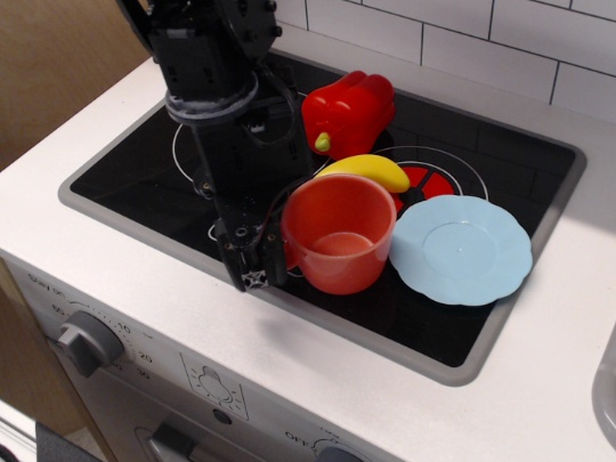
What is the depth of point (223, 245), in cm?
31.7
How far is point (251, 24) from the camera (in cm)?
27.5
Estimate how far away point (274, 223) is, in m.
0.318
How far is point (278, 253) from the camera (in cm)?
32.7
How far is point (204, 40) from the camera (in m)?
0.262
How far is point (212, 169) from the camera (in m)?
0.304
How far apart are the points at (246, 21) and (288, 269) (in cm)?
12.6
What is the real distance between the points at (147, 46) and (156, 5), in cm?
1.8
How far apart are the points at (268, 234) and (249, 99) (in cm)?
6.5
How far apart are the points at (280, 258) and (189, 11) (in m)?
0.119
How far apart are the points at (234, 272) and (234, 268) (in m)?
0.003
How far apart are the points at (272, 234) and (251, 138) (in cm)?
4.7
